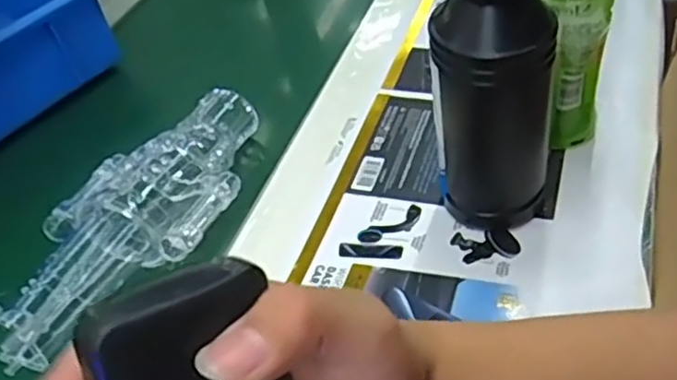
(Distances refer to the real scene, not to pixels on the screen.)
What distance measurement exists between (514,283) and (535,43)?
0.581 ft

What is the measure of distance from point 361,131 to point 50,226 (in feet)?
0.895

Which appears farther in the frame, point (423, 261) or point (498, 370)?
point (423, 261)

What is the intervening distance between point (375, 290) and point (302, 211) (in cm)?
11.2

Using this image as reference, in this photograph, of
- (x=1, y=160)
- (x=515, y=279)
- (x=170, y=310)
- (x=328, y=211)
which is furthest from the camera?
(x=1, y=160)

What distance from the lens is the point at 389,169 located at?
1.991ft

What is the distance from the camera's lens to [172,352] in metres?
0.193

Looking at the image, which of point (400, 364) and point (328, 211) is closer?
point (400, 364)

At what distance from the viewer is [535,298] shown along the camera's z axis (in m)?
0.468

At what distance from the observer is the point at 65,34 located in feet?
2.425

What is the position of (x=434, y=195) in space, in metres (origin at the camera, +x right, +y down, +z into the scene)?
(0.086, 0.005, 0.569)

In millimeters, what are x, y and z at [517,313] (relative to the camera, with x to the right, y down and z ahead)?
(132, 91, 464)

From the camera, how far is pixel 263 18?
1222mm

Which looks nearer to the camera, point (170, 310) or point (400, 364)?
point (170, 310)

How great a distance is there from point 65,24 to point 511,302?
53.5 cm

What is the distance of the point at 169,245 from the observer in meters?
0.532

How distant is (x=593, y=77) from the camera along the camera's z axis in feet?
1.757

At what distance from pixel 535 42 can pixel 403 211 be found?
19.5cm

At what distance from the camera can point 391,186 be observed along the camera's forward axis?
59.1 cm

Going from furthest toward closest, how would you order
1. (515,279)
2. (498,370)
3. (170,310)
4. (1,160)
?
1. (1,160)
2. (515,279)
3. (498,370)
4. (170,310)

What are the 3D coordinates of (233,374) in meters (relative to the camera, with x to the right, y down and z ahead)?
(-0.028, 0.051, 0.186)

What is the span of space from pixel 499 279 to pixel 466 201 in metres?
0.072

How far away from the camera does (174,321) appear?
0.189m
